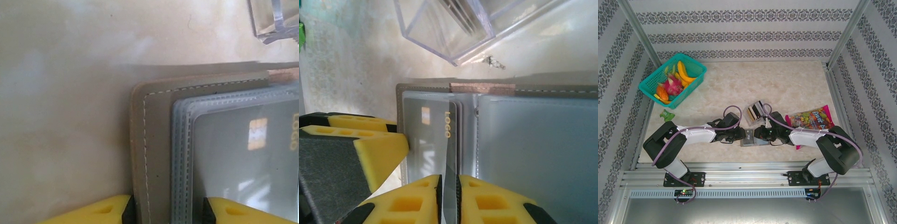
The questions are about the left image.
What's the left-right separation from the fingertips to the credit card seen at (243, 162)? Right: 2.6 cm.
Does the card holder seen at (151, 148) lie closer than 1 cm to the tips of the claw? Nope.
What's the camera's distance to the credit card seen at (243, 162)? 10.0 cm.
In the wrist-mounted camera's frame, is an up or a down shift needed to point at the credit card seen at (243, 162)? Up.
